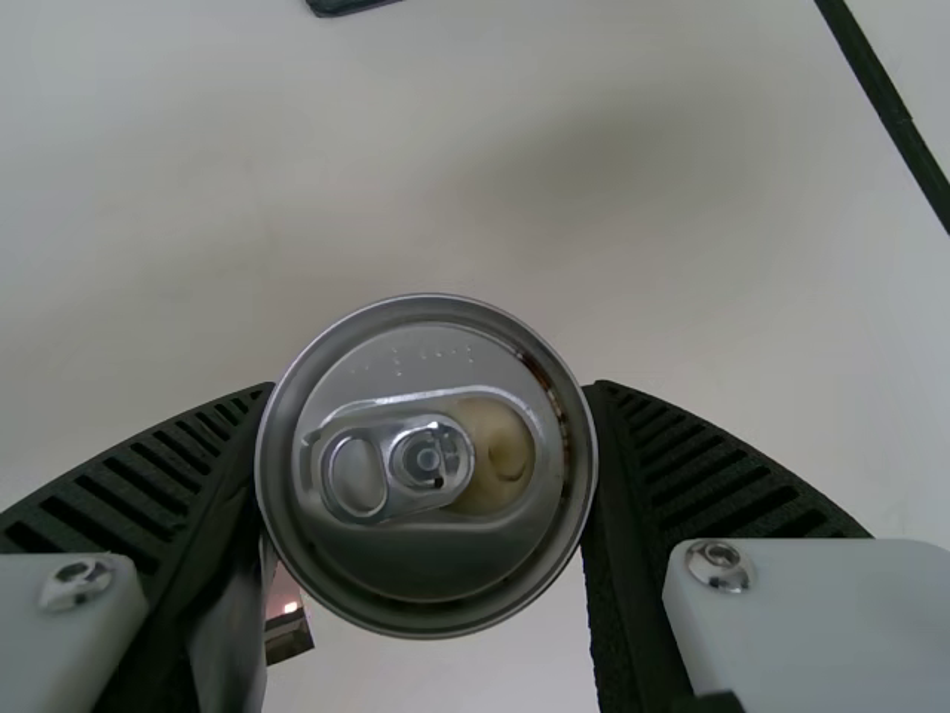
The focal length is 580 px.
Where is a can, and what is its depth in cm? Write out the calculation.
Pixel: (426, 461)
Opposite edges: (426, 294), (426, 637)
Size in pixels = 637 - 294 = 343 px
True size: about 6.1 cm
Depth = focal length * true size / size in pixels = 580 * 6.1 / 343 = 10.3 cm
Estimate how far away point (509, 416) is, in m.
0.108
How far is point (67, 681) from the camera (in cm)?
5.8
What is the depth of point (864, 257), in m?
0.316
